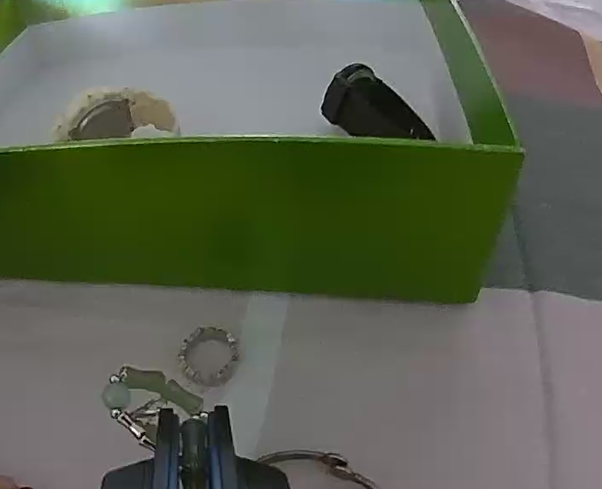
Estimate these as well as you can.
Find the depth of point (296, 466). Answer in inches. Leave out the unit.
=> 6.2
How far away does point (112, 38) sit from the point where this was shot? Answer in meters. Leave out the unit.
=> 0.328
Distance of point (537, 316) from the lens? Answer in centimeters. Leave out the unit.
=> 19.6
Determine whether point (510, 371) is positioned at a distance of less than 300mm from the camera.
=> yes
